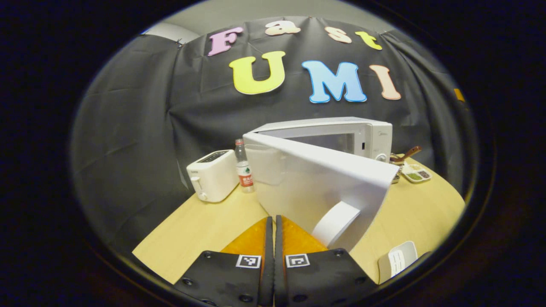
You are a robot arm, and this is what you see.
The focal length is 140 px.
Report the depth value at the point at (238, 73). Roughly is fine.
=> 26 inches.
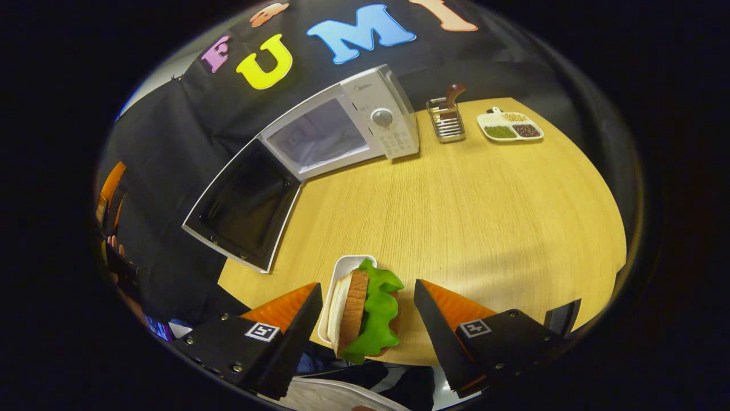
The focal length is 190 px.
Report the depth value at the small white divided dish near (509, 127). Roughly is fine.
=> 11 inches.
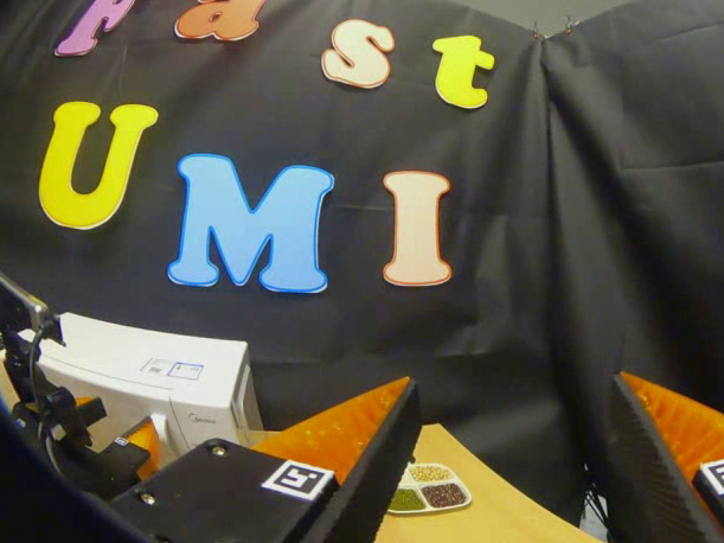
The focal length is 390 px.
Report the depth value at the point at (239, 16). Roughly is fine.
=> 29 inches.
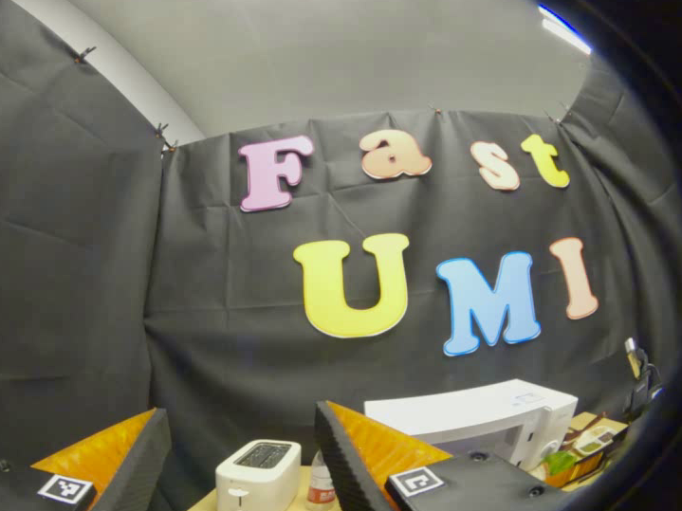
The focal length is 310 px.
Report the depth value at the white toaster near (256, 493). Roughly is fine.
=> 14 inches.
